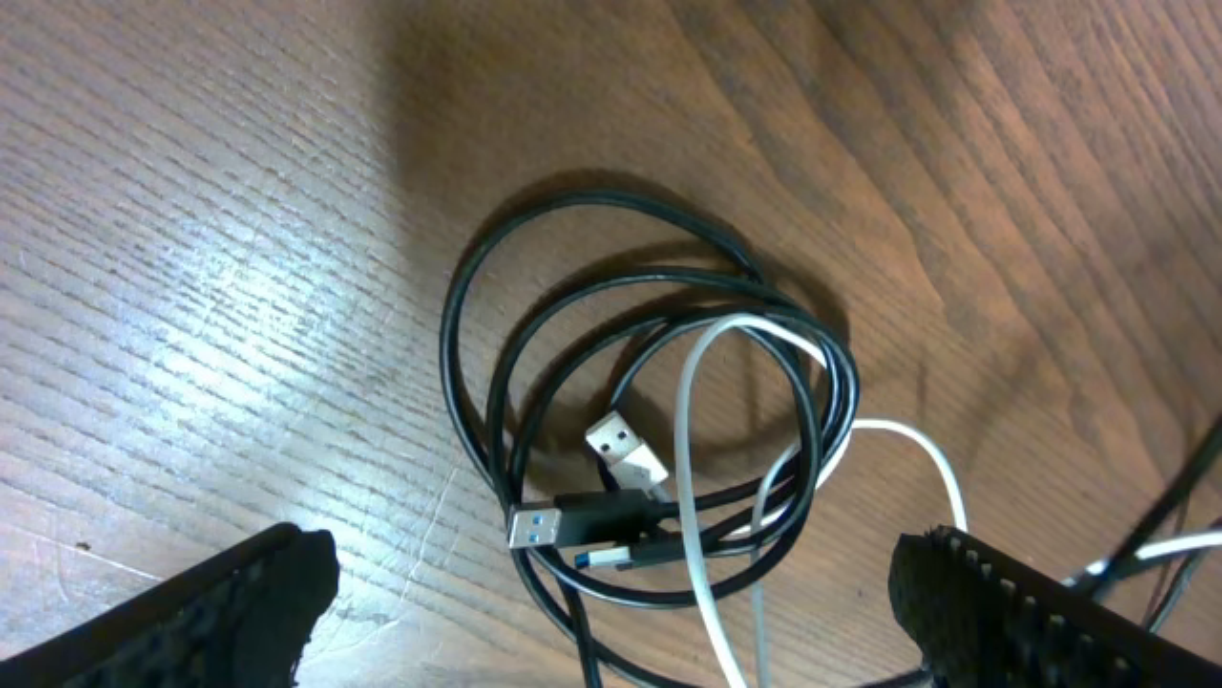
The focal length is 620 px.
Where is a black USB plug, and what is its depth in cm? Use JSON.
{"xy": [587, 516], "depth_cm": 18.6}
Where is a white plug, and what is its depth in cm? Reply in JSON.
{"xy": [631, 459], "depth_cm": 19.6}
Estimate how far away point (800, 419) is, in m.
0.20
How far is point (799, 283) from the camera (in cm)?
19.1
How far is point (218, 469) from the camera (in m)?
0.17
